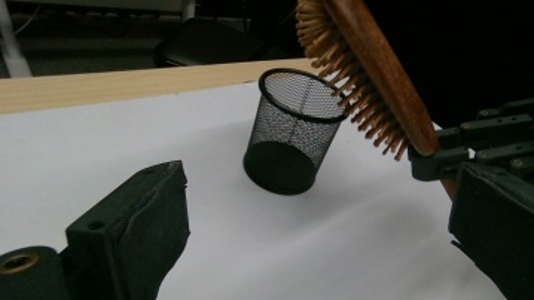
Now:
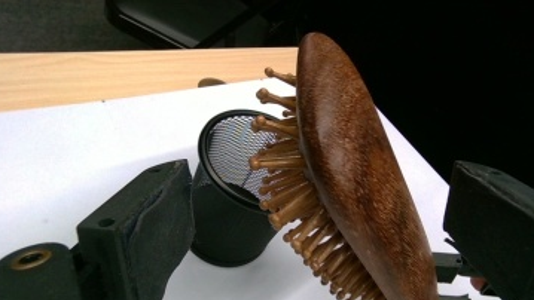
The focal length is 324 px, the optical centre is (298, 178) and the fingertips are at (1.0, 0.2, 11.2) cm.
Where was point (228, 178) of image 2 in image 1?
[276, 137]
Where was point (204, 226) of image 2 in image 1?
[262, 165]
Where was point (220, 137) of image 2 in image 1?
[273, 89]
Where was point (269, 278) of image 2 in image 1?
[322, 203]
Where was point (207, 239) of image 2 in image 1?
[266, 174]
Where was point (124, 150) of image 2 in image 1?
[196, 122]
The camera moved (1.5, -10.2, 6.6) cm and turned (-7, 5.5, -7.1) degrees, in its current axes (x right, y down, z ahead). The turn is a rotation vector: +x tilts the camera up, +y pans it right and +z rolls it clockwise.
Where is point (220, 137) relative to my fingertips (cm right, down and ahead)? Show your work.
In image 1: (273, 89)
Lens distortion: small
With the camera's turn undone = (273, 89) rotated by (7, -5.5, 7.1) degrees = (254, 39)
Parallax in y = 39 - 137 = -98 px
Pixels from centre = 39 - 178 = -139 px
Depth = (focal length * move down - pixels from centre * move ahead) / parallax = (324 * (-10.2) - (-139) * 6.6) / (-98) = (-3304.8 - (-917.4)) / (-98) = -2387.4 / (-98) = 24.4 cm
Right of the camera = (x - centre x) * depth / focal length = (220 - 298) * 24.4 / 324 = -5.9 cm
Down from the camera = (y - centre y) * depth / focal length = (137 - 178) * 24.4 / 324 = -3.1 cm
Offset = (right, down, depth) - fingertips = (-5.9, -3.1, 24.4) - (1.0, 0.2, 11.2) = (-6.9, -3.3, 13.2) cm
Between the fingers? no
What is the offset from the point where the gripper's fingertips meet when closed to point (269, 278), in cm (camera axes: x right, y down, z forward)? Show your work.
In image 1: (322, 203)
Lens distortion: small
With the camera's turn undone = (322, 203) rotated by (7, -5.5, 7.1) degrees = (290, 164)
Parallax in y = 164 - 278 = -114 px
Pixels from centre = 164 - 178 = -14 px
Depth = (focal length * move down - pixels from centre * move ahead) / parallax = (324 * (-10.2) - (-14) * 6.6) / (-114) = (-3304.8 - (-92.4)) / (-114) = -3212.4 / (-114) = 28.2 cm
Right of the camera = (x - centre x) * depth / focal length = (269 - 298) * 28.2 / 324 = -2.5 cm
Down from the camera = (y - centre y) * depth / focal length = (278 - 178) * 28.2 / 324 = 8.7 cm
Offset = (right, down, depth) - fingertips = (-2.5, 8.7, 28.2) - (1.0, 0.2, 11.2) = (-3.5, 8.5, 17.0) cm
Between the fingers? no
